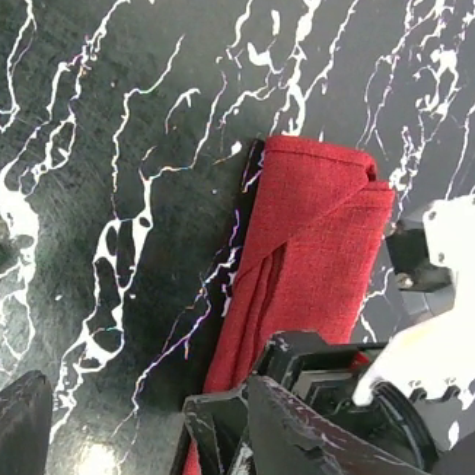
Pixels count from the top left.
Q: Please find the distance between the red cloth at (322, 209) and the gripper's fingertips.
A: 19.0 cm
